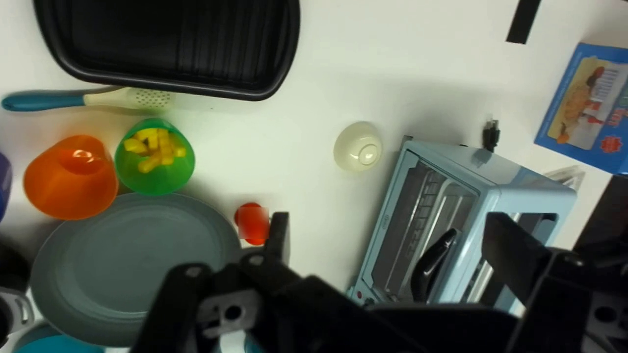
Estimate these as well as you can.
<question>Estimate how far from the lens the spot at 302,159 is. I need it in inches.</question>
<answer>Around 21.2 inches</answer>
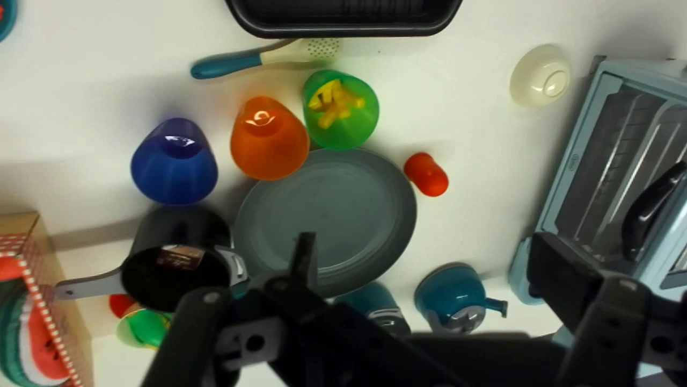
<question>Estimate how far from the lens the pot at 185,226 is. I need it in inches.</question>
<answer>Around 17.2 inches</answer>
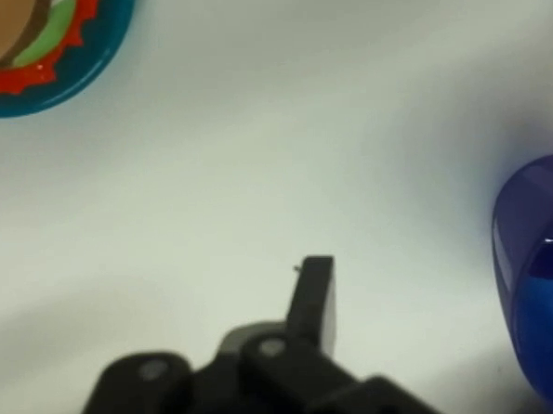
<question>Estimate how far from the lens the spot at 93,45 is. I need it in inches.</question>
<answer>Around 8.6 inches</answer>
